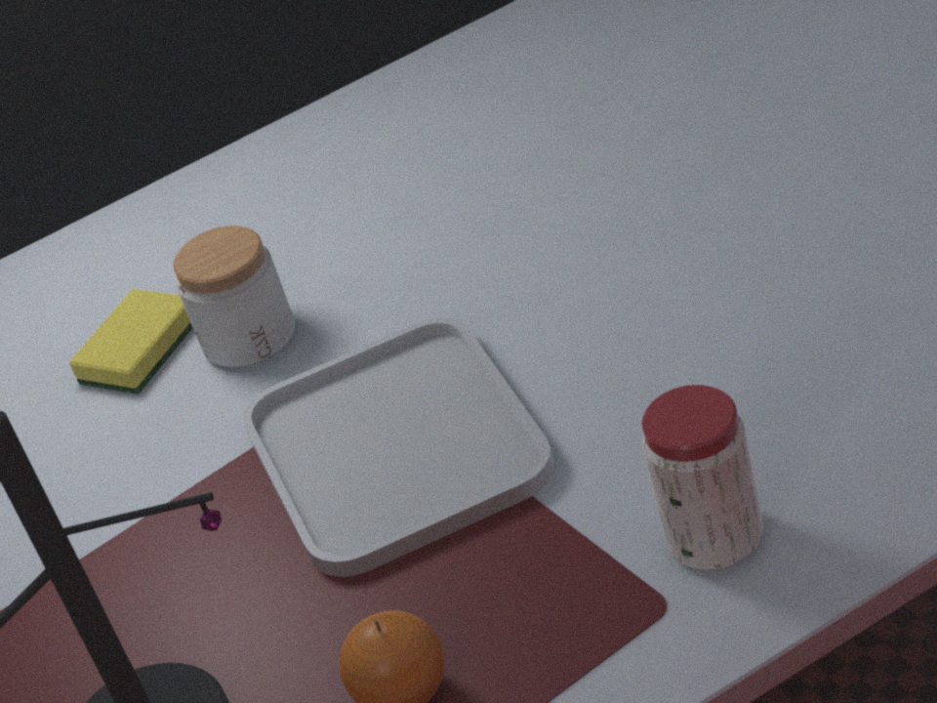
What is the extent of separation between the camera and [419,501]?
1.54 metres

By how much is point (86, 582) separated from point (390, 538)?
265 millimetres

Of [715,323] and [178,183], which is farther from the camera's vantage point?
[178,183]

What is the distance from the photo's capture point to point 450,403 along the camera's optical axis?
162.6 cm

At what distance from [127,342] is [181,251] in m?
0.10

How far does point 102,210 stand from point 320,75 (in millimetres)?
260

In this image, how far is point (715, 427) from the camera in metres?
1.36

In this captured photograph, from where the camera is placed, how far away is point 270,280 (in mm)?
1703

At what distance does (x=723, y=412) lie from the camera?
1366 mm

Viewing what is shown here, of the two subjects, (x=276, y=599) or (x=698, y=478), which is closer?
(x=698, y=478)

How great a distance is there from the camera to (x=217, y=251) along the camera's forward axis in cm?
170.2

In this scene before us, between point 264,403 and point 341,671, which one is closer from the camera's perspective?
point 341,671

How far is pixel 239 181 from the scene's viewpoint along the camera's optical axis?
1.97m

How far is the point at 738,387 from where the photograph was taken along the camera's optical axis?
1.57m

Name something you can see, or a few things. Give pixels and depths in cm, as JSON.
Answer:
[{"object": "jar", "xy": [233, 296], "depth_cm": 168.0}]

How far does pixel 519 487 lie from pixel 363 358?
0.23m

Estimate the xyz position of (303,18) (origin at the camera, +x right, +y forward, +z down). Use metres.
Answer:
(-0.165, 1.997, -0.332)

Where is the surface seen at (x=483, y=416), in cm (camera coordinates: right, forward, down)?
(1.2, 160.4, 5.2)
